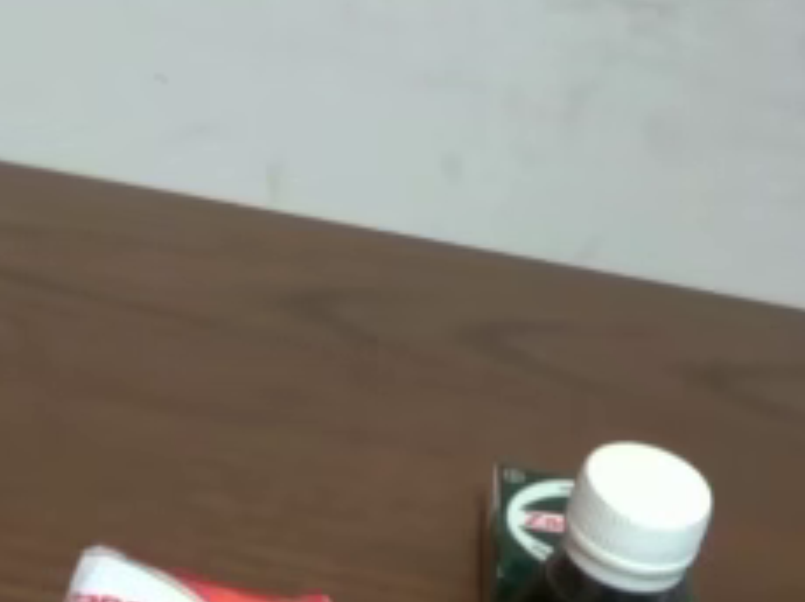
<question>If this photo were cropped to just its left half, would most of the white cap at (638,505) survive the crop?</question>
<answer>no</answer>
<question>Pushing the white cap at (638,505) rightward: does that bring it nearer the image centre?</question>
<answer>no</answer>
